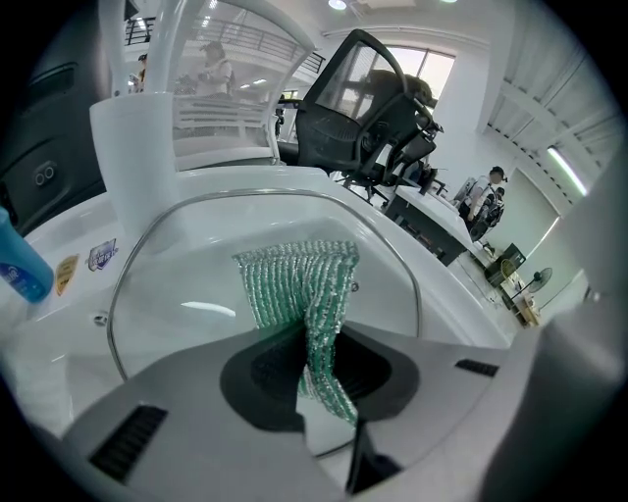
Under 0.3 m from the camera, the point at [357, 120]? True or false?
False.

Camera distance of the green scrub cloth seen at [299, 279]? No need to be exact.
Around 0.10 m.

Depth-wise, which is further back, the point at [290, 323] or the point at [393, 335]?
The point at [290, 323].

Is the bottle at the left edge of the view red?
No, it's blue.

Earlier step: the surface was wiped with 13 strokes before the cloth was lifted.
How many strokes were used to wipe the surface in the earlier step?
The surface was wiped with 13 strokes.

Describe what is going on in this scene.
A gripper is over a glossy white surface, with a green and silver striped cloth at its jaws. A blue bottle stands off to the left, and there are office chairs behind. Farther back is a bright room with people, desks and a fan.

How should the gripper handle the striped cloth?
Pinch a fold of the cloth firmly between the jaws and move it steadily so it doesn't slip out.

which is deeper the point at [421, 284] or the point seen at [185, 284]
The point at [421, 284].

